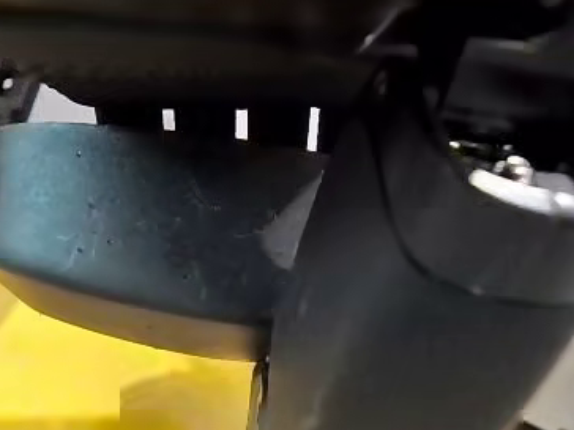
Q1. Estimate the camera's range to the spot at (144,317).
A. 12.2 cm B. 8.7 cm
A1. B

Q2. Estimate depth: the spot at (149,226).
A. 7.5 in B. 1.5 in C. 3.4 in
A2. C

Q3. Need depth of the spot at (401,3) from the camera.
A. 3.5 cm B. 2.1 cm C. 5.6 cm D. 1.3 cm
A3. C

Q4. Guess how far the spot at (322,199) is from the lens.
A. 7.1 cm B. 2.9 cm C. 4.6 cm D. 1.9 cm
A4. A

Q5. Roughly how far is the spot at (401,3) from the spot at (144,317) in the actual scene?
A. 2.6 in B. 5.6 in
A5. A

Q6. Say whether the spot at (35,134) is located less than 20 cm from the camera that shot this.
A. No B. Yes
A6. B

